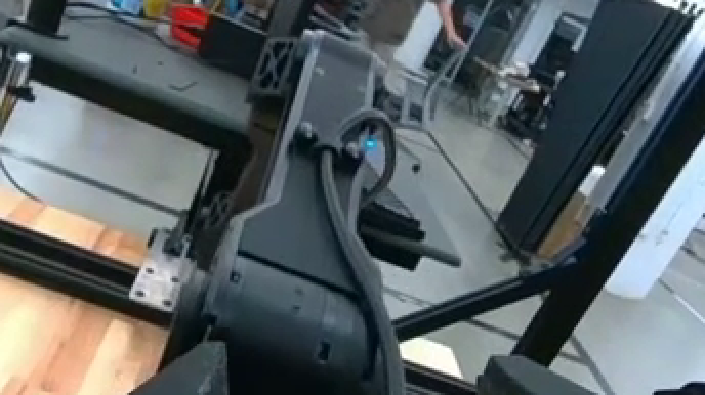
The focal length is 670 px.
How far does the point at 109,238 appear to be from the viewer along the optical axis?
2.670ft

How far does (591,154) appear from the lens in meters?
3.77

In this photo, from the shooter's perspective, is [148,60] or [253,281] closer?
[253,281]

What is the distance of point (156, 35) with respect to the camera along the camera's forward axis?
48.99 inches

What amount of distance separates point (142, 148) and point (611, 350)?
8.866ft

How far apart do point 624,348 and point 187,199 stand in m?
2.46

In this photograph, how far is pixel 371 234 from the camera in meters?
1.08

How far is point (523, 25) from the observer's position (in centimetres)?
540.6

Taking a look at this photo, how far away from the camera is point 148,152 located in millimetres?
3506

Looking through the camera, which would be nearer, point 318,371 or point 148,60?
point 318,371

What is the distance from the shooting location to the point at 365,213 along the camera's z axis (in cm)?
107.2

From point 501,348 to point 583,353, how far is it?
1.815ft

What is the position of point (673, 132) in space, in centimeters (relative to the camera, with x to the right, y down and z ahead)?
(30.4, -6.1, 66.5)

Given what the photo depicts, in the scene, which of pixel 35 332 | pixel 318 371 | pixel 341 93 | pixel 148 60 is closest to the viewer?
pixel 318 371

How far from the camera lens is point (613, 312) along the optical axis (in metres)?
4.13

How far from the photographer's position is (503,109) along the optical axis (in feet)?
18.59

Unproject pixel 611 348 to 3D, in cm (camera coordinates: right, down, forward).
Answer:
(136.9, 80.9, 356.6)

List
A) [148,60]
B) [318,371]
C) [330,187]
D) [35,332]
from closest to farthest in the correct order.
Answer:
[318,371] < [330,187] < [35,332] < [148,60]

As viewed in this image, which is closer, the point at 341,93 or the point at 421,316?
the point at 341,93

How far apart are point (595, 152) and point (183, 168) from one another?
2233 mm

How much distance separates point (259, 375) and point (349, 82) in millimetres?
182

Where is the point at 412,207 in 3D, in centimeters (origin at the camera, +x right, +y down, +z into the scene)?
(10.2, 2.0, 116.3)

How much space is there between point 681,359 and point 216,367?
14.185 feet
